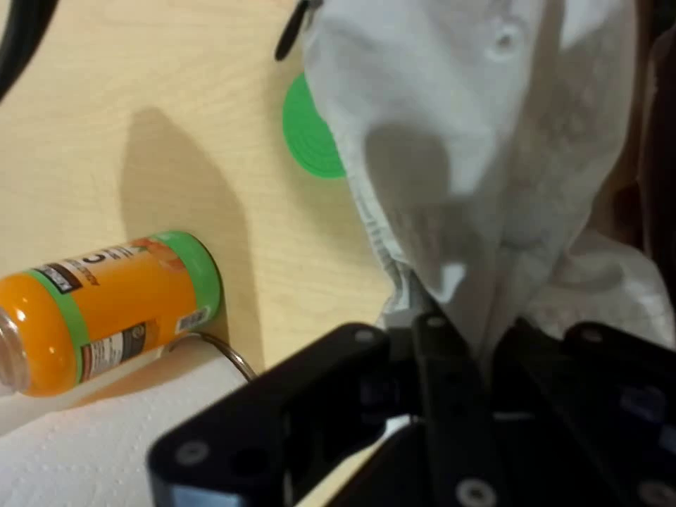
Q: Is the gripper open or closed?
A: Closed on the fabric
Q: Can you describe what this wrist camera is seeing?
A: A black gripper is holding a piece of whitish-grey fabric above a light wooden surface. An orange bottle with a green-banded label lies on its side at the left, next to some white textured paper. A round green object is partly hidden behind the fabric.
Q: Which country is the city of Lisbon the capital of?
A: Lisbon is the capital of Portugal.
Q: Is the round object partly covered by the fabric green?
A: Yes, the round object partly covered by the fabric is green.
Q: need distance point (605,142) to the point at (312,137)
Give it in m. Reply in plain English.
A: Close to 0.223 m.
